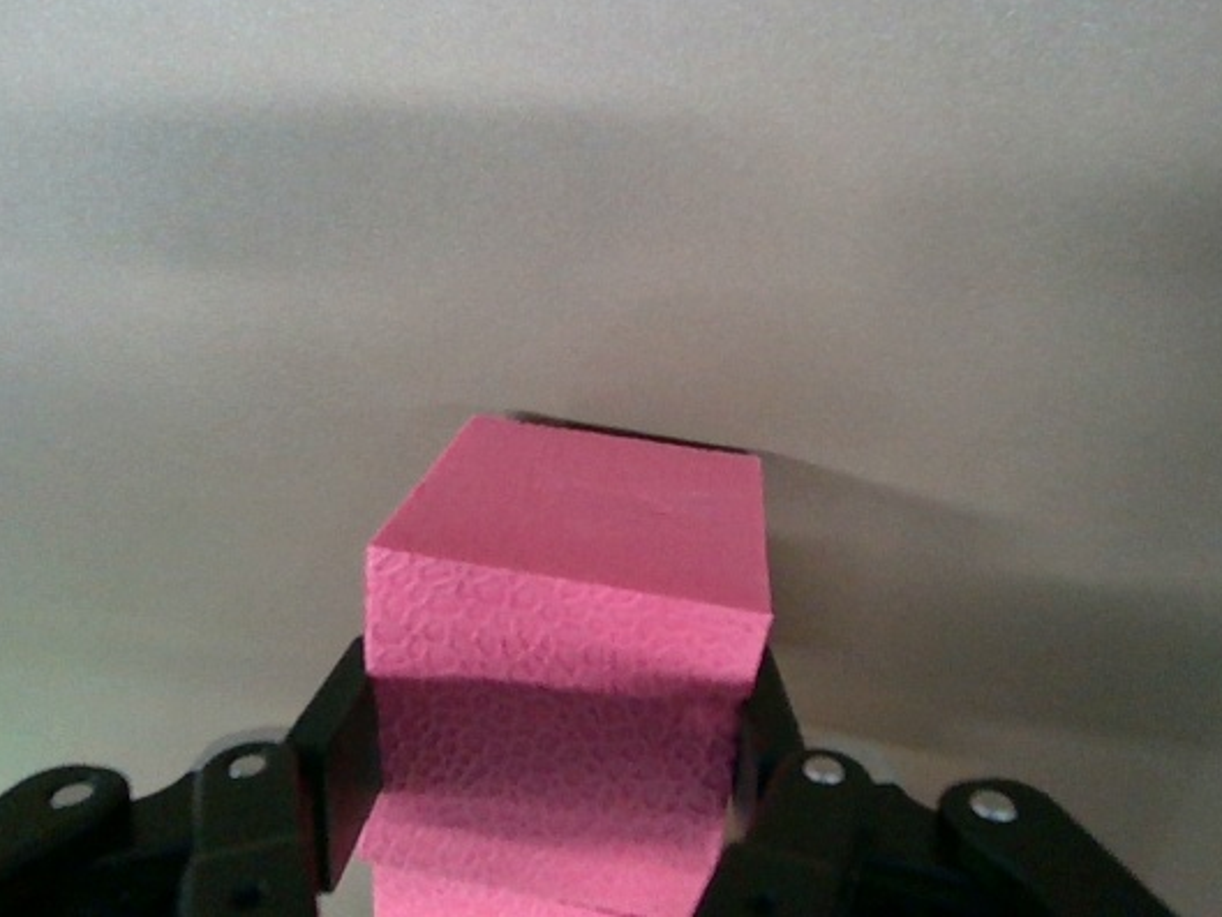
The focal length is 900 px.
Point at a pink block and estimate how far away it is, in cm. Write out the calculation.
Location: (567, 615)
Opposite edges: (366, 638), (744, 694)
Span in pixels = sqrt((744 - 366)^2 + (694 - 638)^2) = 382 px
Physical span: about 5.7 cm
Distance = focal length * physical span / span in pixels = 900 * 5.7 / 382 = 13.4 cm
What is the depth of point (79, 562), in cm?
23.0
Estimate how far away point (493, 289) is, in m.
0.182
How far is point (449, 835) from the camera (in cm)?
14.6
